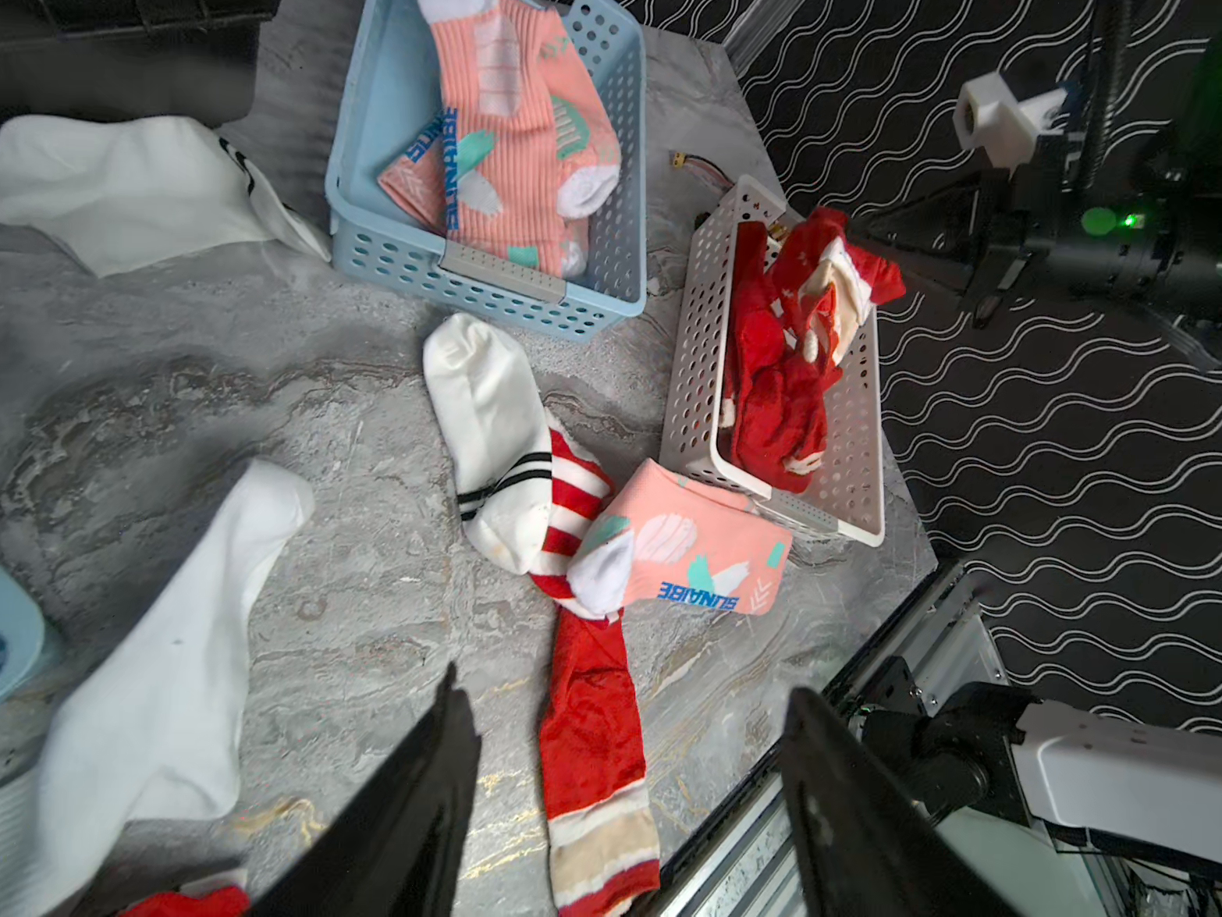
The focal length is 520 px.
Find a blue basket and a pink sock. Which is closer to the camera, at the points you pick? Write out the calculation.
Blue basket: at (386, 251), depth ≈ 32.6 cm
Pink sock: at (484, 27), depth ≈ 36.4 cm
Comparison: 32.6 < 36.4
Closer: blue basket
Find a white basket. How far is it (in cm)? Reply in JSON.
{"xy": [859, 518], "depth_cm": 48.8}
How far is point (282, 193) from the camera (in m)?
0.35
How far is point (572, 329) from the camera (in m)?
0.41
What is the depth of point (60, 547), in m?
0.25
